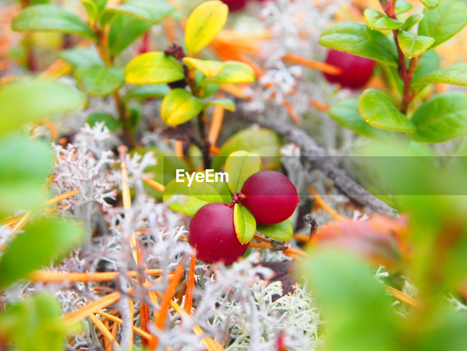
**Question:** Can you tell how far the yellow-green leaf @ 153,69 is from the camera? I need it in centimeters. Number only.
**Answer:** 8.6

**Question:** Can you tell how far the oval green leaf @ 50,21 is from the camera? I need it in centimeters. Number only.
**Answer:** 9.3

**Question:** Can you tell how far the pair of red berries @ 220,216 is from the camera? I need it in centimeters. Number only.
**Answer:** 7.4

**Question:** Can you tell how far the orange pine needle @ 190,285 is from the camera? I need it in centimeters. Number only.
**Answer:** 7.5

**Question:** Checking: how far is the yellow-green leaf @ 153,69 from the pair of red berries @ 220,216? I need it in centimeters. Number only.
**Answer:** 2.8

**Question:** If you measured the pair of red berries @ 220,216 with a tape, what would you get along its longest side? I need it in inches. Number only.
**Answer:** 0.6

